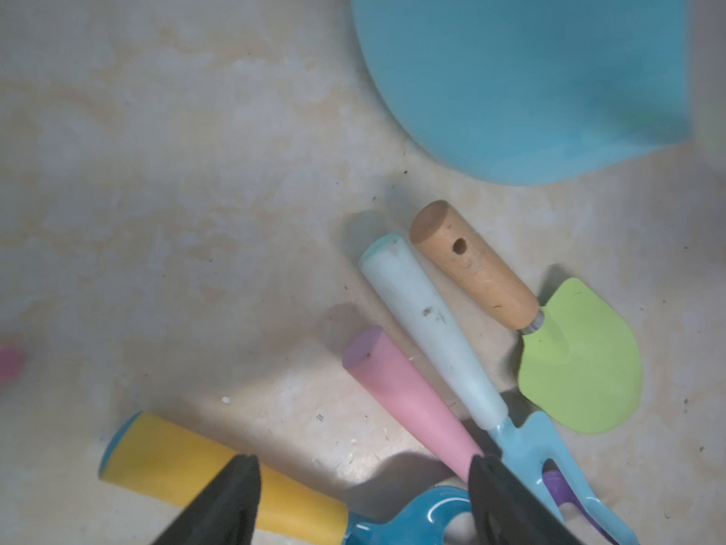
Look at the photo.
distance from point (524, 169) to the pink handle seen at (405, 397)? A rough figure will do. Answer: They're about 10 cm apart.
Tell me the distance from the viewpoint to the yellow handle seen at (188, 469). A rough figure will do. Answer: Depth: 12 cm.
For the log: distance between the yellow handle seen at (188, 469) and point (486, 148)? A rough figure will do. Answer: roughly 16 cm
What is the distance between the camera and the pink handle seen at (405, 397)? A rough figure will do. Answer: The camera is 14 cm from the pink handle seen at (405, 397).
Does point (307, 355) or point (486, 148) sit farther from the camera? Answer: point (307, 355)
At what distance from the camera does point (462, 394) appear? A rough figure will do. Answer: 15 cm, roughly.
How far into the scene is point (402, 527), counting from the camera? A rough figure will do. Answer: It's roughly 14 cm from the lens.
